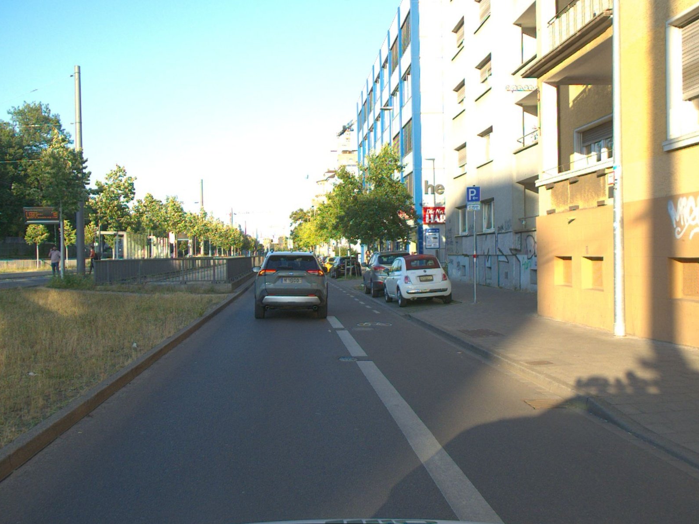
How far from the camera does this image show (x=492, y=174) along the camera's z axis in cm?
2840

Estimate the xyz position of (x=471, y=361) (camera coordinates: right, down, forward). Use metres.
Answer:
(1.78, 1.39, 10.38)

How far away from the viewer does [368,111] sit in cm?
6984

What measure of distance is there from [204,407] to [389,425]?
1989 mm

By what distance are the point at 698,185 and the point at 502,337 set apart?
393 centimetres

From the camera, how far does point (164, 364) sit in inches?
398

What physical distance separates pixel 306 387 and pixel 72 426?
2818 millimetres

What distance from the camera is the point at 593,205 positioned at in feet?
44.2

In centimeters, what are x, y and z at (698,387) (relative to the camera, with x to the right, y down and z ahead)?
(365, 125, 741)

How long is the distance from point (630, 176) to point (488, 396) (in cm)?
535

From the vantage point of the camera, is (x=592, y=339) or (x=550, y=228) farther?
(x=550, y=228)

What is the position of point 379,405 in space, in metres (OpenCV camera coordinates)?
(0.31, 1.41, 7.28)

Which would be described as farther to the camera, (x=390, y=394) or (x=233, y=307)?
(x=233, y=307)

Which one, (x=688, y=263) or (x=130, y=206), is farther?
(x=130, y=206)

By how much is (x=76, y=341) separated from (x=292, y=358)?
366cm

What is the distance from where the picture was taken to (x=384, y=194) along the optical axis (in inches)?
1312

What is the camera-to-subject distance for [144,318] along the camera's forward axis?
1688 cm

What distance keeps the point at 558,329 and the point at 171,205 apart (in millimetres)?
49595

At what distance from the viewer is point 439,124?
44.3 metres

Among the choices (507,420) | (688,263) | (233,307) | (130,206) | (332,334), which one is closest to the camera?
(507,420)

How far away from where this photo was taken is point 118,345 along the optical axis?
11.5m

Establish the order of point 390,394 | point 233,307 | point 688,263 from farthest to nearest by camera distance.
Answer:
point 233,307
point 688,263
point 390,394

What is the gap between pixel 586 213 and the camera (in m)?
13.7
